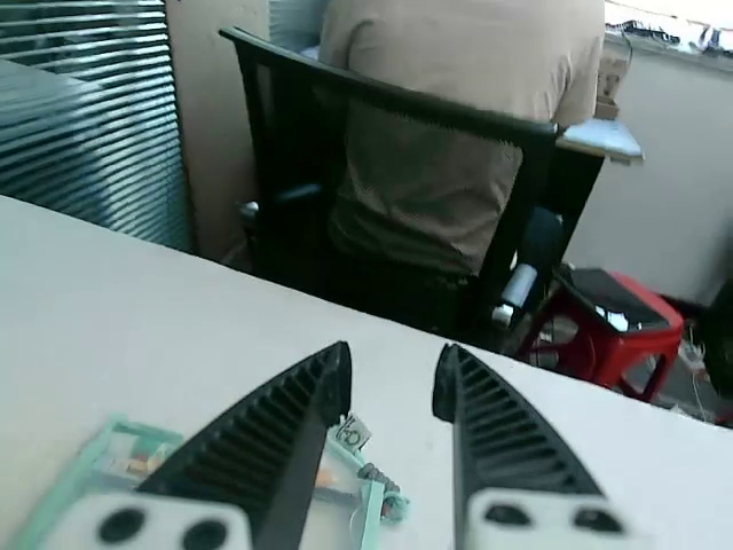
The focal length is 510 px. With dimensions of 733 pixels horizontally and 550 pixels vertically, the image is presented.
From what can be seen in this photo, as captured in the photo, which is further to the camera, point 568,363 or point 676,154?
point 676,154

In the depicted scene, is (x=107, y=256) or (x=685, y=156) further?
(x=685, y=156)

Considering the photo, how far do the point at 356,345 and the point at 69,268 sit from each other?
0.303 metres

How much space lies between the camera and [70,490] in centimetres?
34.8

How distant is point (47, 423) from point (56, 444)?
2.1 cm

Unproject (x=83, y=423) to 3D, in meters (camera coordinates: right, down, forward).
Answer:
(-0.221, 0.111, 0.390)

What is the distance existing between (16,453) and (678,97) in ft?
6.934

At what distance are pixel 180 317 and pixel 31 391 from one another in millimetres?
135

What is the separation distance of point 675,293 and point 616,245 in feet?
1.089

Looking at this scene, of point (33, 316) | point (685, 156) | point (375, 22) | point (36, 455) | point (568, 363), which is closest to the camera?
point (36, 455)

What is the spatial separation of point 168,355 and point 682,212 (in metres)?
2.095

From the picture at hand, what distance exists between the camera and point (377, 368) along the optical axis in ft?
1.645

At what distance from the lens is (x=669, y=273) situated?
214.1 cm

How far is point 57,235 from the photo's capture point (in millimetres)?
566

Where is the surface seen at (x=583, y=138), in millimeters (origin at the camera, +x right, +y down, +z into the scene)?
(610, -404, 1525)

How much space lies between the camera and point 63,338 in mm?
453

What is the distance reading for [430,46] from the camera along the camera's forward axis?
0.737 metres

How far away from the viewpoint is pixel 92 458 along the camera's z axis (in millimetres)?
369

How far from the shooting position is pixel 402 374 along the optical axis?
0.501m

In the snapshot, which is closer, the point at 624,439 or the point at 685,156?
the point at 624,439

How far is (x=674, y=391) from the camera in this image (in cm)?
164.4

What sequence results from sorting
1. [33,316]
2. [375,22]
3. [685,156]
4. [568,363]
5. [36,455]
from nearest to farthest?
[36,455], [33,316], [375,22], [568,363], [685,156]

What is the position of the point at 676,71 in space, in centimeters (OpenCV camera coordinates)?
(104.2, -70.8, 179.7)
